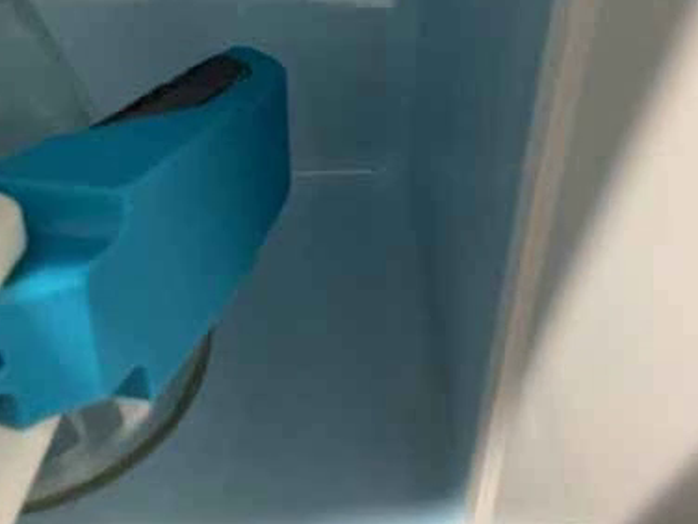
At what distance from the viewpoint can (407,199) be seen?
0.239m

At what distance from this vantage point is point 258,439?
18.4 cm

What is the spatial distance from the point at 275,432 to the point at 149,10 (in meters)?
0.115

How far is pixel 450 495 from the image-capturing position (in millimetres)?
175

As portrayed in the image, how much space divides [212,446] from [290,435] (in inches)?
0.69

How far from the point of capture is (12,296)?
7.3cm

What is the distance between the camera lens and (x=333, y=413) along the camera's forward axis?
18.9 cm

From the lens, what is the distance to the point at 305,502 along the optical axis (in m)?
0.175

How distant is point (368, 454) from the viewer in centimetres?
18.2

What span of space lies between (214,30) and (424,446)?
0.122 meters

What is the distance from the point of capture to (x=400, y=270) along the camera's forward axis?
0.727 feet

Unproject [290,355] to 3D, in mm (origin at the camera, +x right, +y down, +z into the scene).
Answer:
(-15, 23, 201)

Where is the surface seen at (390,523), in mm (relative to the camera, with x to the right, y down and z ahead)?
(9, 54, 173)

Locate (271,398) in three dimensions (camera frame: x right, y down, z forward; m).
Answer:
(-0.018, 0.032, 0.192)

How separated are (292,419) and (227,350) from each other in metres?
0.027

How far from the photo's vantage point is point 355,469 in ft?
0.589

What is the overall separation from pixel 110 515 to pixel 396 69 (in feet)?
0.444
